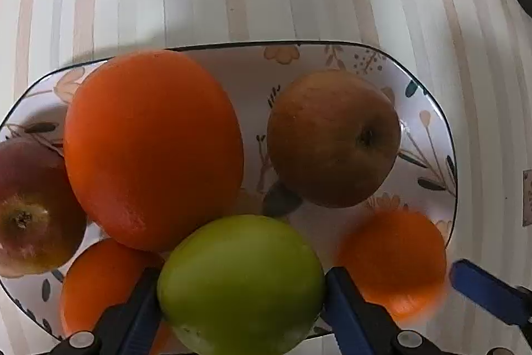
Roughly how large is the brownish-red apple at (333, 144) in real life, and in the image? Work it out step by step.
True span ≈ 6.0 cm
Edge pixels: (331, 208), (336, 68)
Span in the image = √((336 − 331)² + (208 − 68)²) = 140 px
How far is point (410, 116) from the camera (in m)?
0.18
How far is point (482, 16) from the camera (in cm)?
20.3
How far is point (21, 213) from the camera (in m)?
0.12
